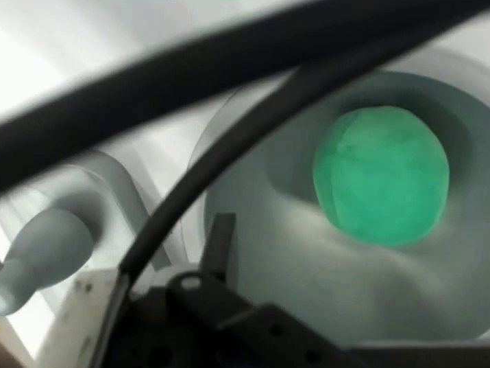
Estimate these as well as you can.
I'm wondering whether the green ball is less wide than 75 mm. True or false?

True

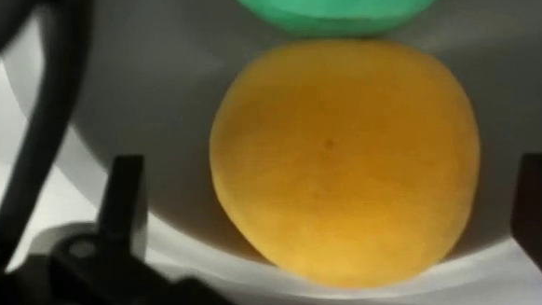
I'm wondering whether the round yellow-orange fruit at (343, 142) is less wide than 40 mm. True or false?

False

